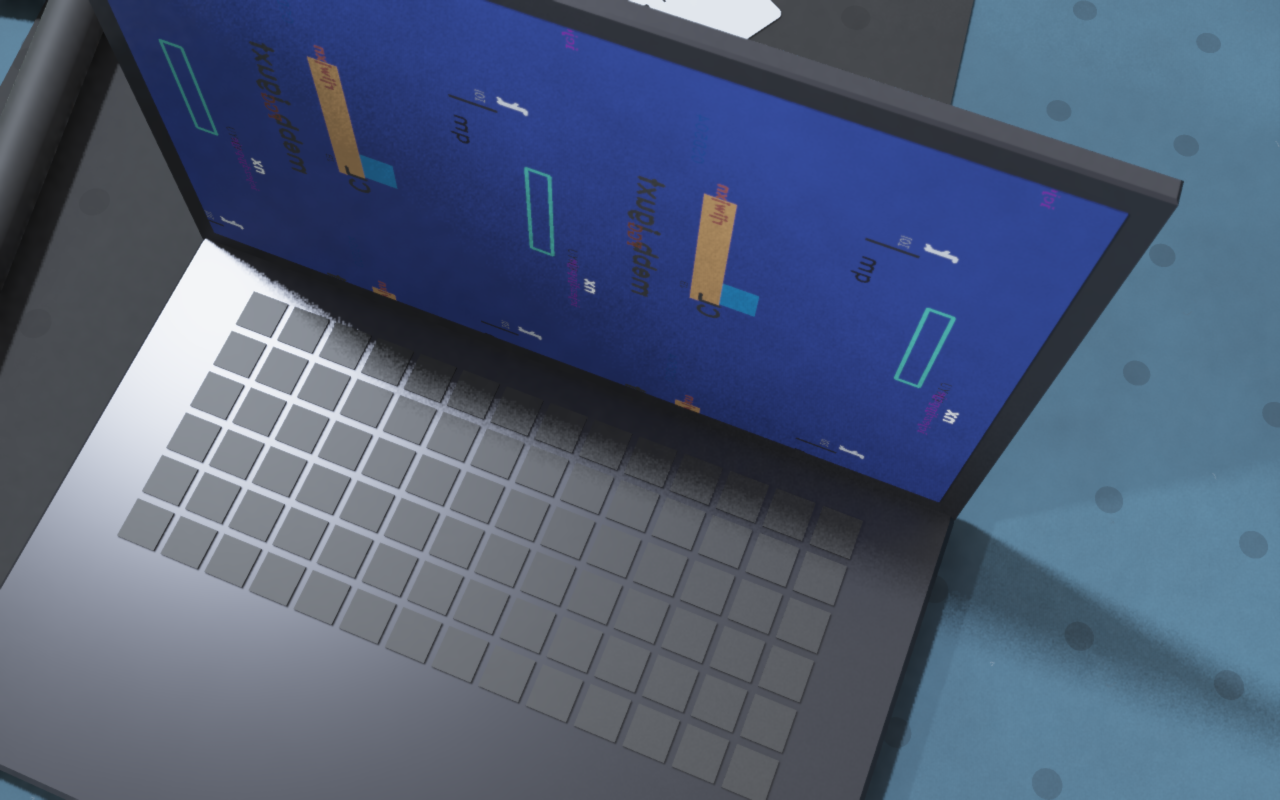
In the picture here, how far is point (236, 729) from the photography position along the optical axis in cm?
44.8

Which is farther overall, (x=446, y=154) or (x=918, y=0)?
(x=918, y=0)

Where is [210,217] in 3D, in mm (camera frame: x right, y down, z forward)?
(-173, -74, 498)

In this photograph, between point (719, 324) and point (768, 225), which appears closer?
point (768, 225)

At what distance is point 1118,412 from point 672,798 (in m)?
0.236

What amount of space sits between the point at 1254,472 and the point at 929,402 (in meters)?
0.172

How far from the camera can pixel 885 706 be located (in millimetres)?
448

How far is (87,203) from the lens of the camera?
1.764 feet

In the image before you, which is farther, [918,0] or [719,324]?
[918,0]

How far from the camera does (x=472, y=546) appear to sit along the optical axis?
1.541 feet

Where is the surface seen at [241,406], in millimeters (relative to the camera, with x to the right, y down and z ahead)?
(-158, 3, 490)

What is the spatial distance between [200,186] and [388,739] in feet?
0.731

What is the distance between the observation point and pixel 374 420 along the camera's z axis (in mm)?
488

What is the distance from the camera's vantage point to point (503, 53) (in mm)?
343

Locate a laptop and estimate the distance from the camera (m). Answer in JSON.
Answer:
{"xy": [539, 409], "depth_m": 0.489}

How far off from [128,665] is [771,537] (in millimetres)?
244

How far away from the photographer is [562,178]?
382 millimetres

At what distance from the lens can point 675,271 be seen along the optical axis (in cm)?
40.2
